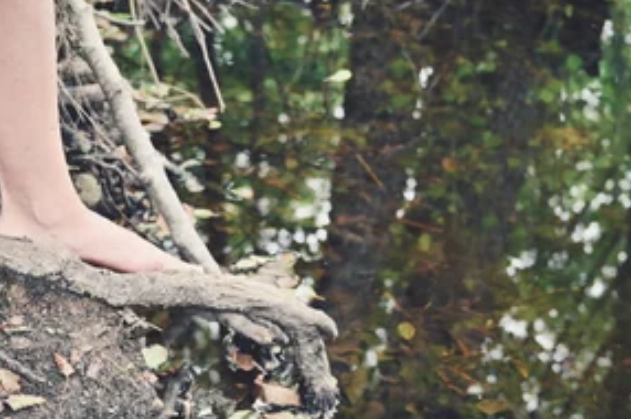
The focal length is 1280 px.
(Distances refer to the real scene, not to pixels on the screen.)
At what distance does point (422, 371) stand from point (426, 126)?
1.37m

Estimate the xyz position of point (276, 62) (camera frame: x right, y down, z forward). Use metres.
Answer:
(-0.14, -0.55, 4.80)

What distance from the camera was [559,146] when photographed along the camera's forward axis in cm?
427

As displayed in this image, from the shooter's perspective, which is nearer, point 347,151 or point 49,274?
point 49,274

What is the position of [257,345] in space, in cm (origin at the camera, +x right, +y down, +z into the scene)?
(-14, 33, 314)

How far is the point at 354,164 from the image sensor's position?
162 inches

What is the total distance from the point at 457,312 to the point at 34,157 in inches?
51.2

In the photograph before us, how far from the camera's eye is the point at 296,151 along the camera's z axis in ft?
13.7

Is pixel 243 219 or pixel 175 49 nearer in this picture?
pixel 243 219

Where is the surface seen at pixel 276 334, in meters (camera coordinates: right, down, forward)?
(-0.09, 0.29, 2.97)

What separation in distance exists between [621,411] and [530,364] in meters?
0.26

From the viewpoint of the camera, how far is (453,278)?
3.55 m

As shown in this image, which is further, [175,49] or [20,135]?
[175,49]

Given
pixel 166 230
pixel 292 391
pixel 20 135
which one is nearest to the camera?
pixel 20 135

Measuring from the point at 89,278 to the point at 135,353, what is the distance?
20cm

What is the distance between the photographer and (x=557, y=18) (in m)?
5.30

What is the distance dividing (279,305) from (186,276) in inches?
8.8

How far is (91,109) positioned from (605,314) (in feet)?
5.20

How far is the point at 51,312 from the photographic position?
110 inches

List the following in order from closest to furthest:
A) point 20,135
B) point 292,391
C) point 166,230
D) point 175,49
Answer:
1. point 20,135
2. point 292,391
3. point 166,230
4. point 175,49

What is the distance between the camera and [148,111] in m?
4.31

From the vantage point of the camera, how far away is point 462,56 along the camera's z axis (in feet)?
16.1

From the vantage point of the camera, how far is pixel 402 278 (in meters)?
3.53
